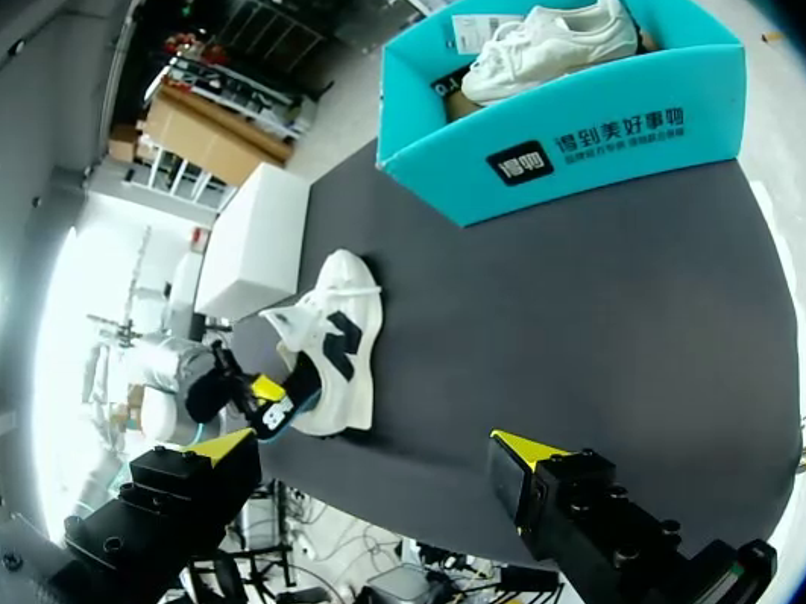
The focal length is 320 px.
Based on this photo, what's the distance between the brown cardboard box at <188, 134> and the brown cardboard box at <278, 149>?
It comes to 1.047 m.
